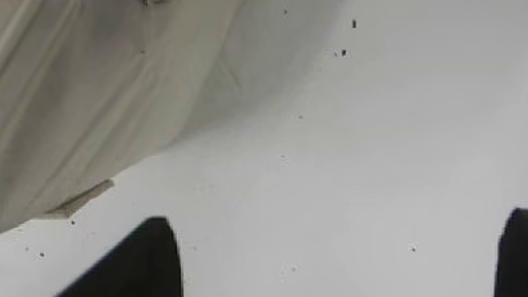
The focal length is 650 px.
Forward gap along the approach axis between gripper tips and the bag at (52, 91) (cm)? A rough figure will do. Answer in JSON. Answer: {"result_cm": 7}
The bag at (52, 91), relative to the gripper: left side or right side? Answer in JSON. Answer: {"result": "left"}
